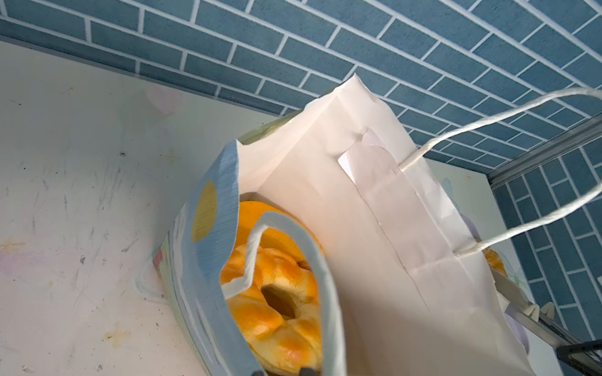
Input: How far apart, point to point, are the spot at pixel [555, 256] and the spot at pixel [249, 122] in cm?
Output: About 76.4 cm
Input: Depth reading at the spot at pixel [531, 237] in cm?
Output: About 80.4 cm
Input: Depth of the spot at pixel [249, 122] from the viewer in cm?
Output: About 51.4 cm
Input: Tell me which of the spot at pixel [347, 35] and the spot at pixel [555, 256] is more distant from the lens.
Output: The spot at pixel [555, 256]
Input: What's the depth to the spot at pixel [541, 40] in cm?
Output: About 52.1 cm
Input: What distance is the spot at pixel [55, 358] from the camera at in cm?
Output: About 27.0 cm
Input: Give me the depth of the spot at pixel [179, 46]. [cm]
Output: About 44.4 cm
